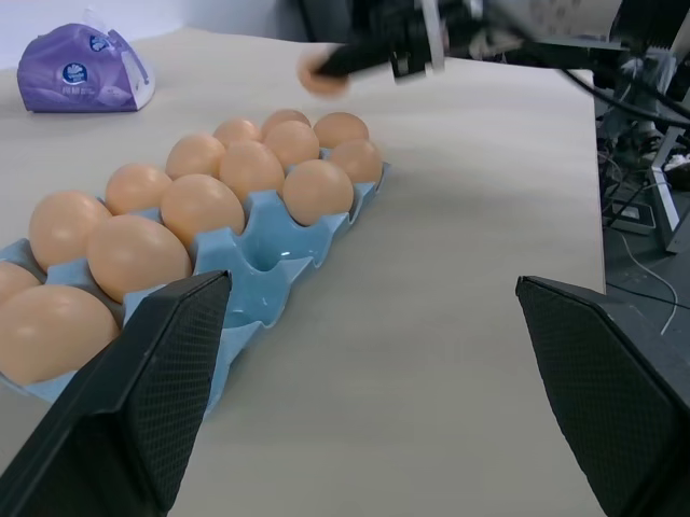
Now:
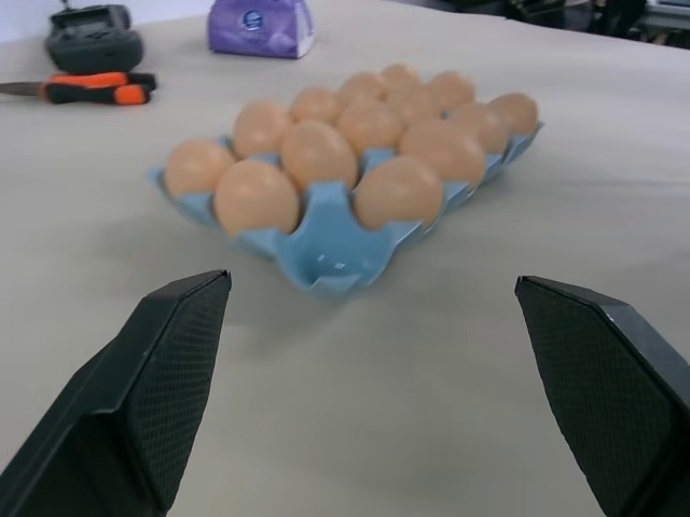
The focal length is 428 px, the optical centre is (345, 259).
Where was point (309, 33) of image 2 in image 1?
[145, 82]
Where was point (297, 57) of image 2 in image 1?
[135, 109]
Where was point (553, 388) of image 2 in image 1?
on the gripper
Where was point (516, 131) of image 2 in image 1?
[363, 179]
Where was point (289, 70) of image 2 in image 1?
[129, 124]
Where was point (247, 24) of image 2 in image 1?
[69, 78]
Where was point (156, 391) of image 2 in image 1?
on the gripper
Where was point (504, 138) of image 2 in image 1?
[348, 192]
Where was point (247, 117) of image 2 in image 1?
[47, 215]
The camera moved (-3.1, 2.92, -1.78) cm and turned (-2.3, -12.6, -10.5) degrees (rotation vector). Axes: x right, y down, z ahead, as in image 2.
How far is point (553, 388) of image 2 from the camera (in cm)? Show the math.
In image 1: it moves with the camera, so can't triangulate
Depth: about 8.6 cm
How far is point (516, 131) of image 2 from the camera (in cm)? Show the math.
In image 1: (363, 179)
Lens distortion: small
With the camera's turn undone = (363, 179) rotated by (2.3, 12.6, 10.5) degrees = (477, 171)
Disparity in y = 171 - 131 = 40 px
Pixels from centre = 171 - 259 = -88 px
Depth = (focal length * move down - pixels from centre * move ahead) / disparity = (428 * 2.92 - (-88) * (-1.78)) / 40 = (1249.76 - 156.64) / 40 = 1093.12 / 40 = 27.3 cm
